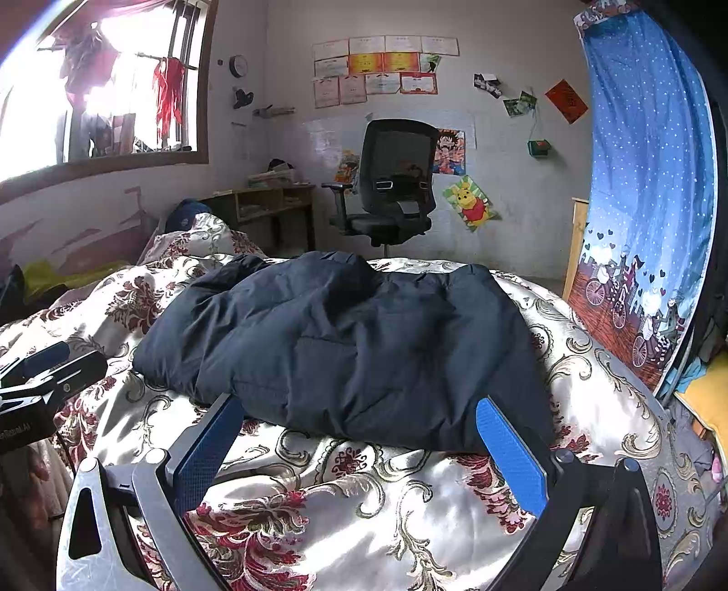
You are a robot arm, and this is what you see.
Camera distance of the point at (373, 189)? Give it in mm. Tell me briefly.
The point at (373, 189) is at a depth of 1167 mm.
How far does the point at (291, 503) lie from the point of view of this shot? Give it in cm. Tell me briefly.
The point at (291, 503) sits 18.4 cm from the camera.
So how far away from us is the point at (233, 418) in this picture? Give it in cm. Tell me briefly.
The z-distance from the camera to the point at (233, 418) is 9.8 cm.
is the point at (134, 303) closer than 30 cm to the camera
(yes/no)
no
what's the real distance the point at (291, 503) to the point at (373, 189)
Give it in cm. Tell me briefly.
From the point at (291, 503) to the point at (373, 189) it is 122.2 cm.
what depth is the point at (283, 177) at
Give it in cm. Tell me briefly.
The point at (283, 177) sits 172.4 cm from the camera.
